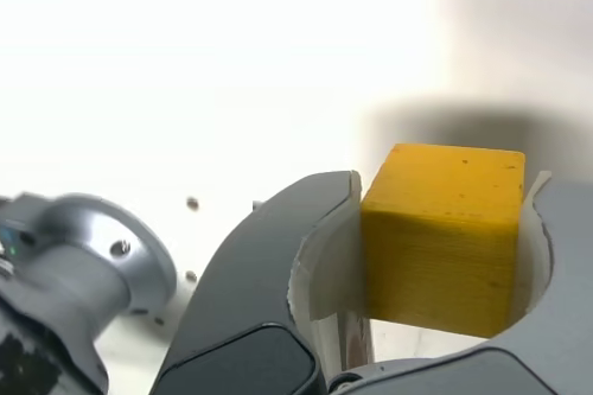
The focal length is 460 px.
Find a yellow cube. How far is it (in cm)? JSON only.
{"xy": [441, 204], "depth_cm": 11.3}
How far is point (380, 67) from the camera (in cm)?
21.0
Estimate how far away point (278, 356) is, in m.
0.070
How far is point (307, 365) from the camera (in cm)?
6.8
